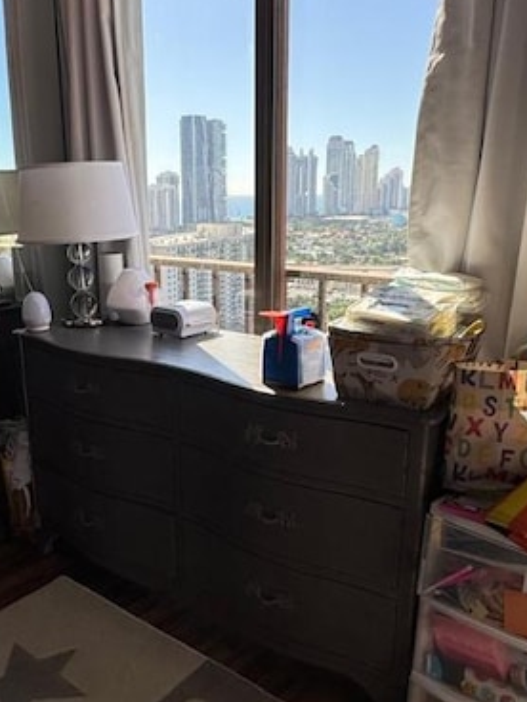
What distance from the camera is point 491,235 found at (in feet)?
5.11

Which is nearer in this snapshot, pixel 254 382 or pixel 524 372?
pixel 524 372

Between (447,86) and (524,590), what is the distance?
112 cm

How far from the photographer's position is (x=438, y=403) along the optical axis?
4.52ft

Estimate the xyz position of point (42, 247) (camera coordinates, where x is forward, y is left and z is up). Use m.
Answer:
(2.67, 0.92, 0.43)

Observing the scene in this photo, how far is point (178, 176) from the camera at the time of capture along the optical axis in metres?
2.49

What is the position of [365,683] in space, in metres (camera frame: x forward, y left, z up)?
(1.51, -0.23, -0.78)

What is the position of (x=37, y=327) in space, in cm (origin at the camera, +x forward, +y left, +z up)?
(211, 75, 7)

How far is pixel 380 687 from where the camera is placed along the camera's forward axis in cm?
149

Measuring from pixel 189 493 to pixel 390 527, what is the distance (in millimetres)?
579

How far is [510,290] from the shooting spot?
158cm

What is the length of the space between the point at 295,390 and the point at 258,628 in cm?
64

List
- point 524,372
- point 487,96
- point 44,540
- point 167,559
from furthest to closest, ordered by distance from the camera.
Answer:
point 44,540 → point 167,559 → point 487,96 → point 524,372

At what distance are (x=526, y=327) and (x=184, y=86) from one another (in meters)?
1.53

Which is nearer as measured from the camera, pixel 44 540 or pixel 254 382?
pixel 254 382

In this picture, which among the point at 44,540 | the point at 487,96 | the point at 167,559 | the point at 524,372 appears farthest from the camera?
the point at 44,540

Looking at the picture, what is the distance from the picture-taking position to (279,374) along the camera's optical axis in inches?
60.7

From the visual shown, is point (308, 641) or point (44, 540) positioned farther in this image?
point (44, 540)

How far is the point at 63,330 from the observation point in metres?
2.10

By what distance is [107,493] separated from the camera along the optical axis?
6.30 feet

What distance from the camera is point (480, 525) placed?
1.29 metres

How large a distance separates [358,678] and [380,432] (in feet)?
2.01

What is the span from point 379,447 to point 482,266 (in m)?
0.52
